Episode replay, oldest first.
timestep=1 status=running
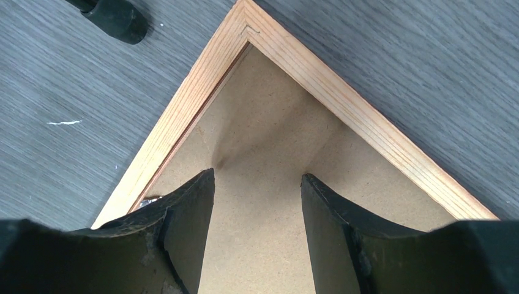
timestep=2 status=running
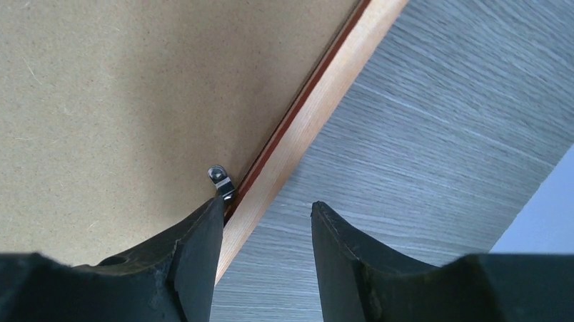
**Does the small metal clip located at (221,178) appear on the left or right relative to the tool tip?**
Left.

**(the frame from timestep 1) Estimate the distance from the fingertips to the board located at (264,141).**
2.2 centimetres.

